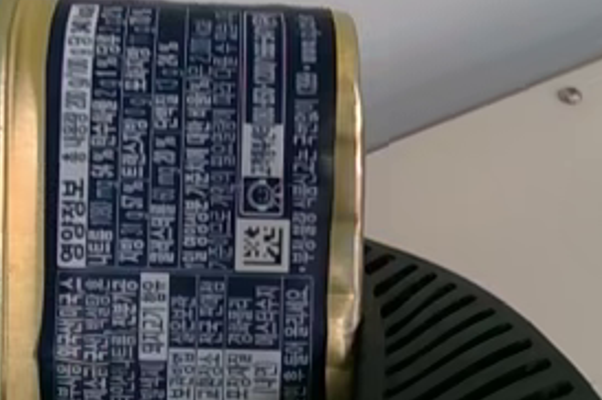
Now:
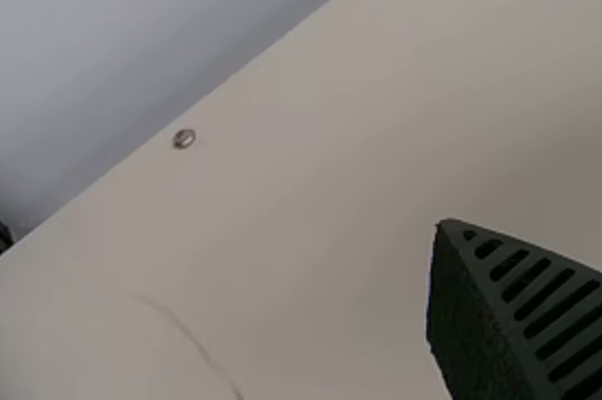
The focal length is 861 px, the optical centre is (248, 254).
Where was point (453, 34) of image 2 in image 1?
hidden
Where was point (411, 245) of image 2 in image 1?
out of view
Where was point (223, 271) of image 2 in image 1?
out of view
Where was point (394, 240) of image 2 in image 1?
out of view
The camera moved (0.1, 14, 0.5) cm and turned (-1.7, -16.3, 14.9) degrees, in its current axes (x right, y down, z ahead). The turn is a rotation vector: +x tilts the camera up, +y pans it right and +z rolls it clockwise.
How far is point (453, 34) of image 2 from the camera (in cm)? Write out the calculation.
Same point in image 1: hidden, so can't triangulate
Estimated depth: about 43.8 cm
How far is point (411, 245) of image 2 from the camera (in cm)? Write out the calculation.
Same point in image 1: out of view, so can't triangulate
Estimated depth: about 38.6 cm
